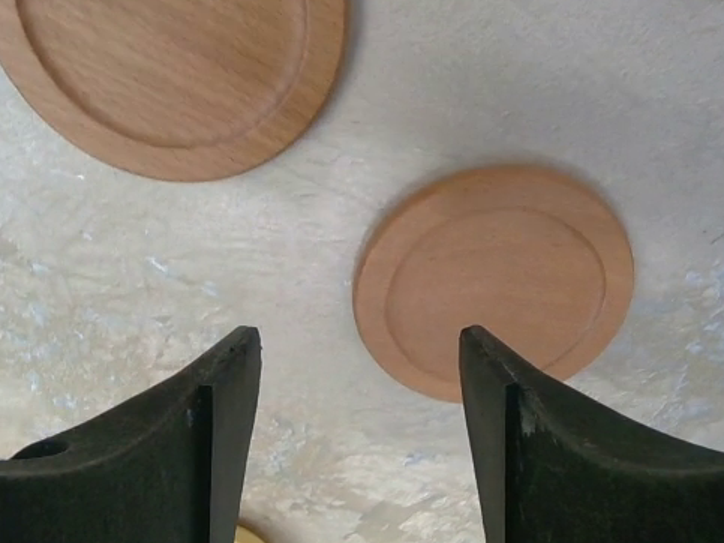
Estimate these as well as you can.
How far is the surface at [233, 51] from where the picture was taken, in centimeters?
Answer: 14.8 cm
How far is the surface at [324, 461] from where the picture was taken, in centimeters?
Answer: 23.9 cm
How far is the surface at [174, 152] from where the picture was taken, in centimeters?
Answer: 16.0 cm
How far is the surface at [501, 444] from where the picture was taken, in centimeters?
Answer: 10.5 cm
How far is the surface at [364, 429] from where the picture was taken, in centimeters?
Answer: 22.9 cm
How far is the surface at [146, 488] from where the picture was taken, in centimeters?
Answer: 7.2 cm
